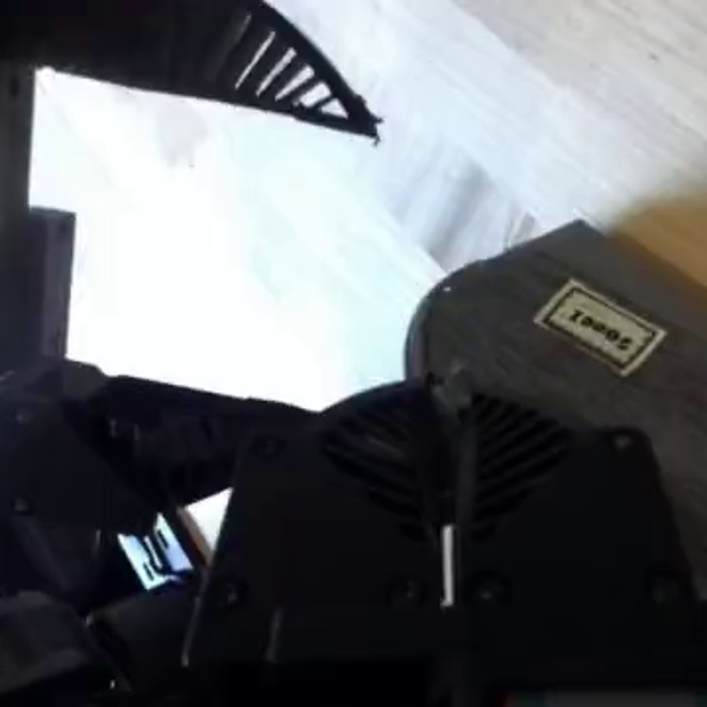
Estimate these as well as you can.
(1) depth from camera for the small label
Measure in millimeters. No need to be exact. Return JSON.
Solution: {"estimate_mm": 226}
(2) How long would the small label be if I held it up to a ruler? Measure in millimeters. No need to be exact. Return JSON.
Solution: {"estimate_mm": 36}
